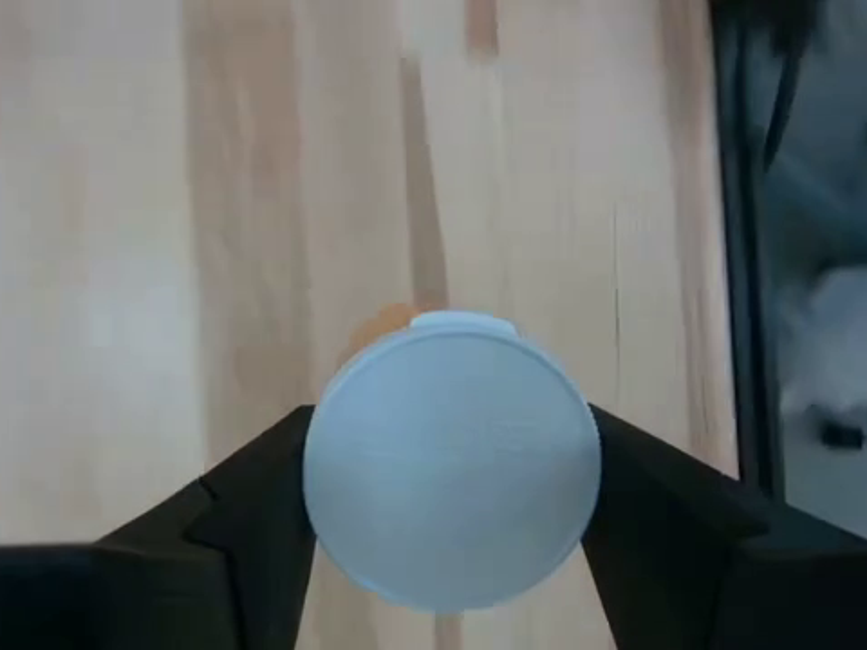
A grasp on the white cap requires a jaw opening of about 4.5 centimeters.
From the viewpoint of this photo, the white cap is 8.7 centimeters away.
